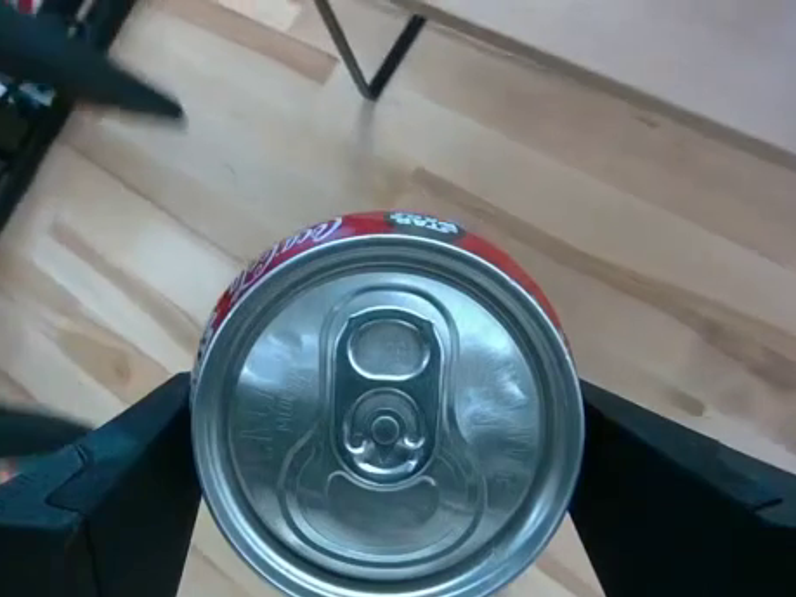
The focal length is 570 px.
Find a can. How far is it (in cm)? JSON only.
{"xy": [389, 410], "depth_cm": 7.9}
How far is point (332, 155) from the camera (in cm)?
40.9
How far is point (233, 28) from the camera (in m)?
0.453
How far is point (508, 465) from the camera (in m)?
0.079
